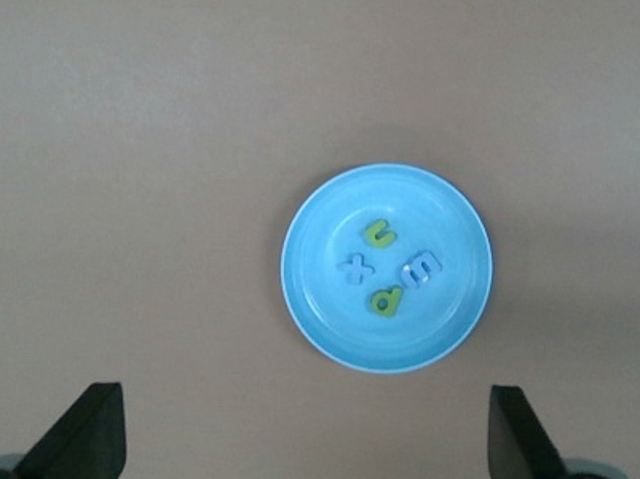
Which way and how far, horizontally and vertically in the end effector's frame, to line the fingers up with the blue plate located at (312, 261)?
22 millimeters left and 47 millimeters down
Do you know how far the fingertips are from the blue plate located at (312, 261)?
approximately 437 millimeters
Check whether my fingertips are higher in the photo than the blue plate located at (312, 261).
no
